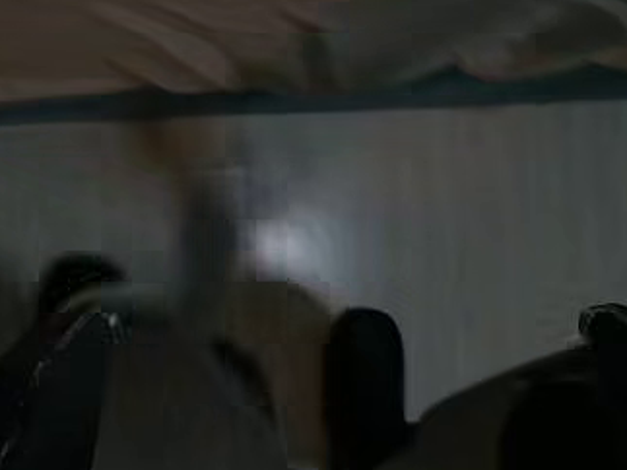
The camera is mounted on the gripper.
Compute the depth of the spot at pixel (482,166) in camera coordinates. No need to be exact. 664 millimeters
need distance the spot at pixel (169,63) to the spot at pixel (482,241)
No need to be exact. 392 millimeters
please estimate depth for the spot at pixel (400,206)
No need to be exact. 646 millimeters
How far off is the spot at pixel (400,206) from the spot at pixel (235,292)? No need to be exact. 152 millimeters
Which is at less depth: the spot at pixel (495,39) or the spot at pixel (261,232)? The spot at pixel (495,39)
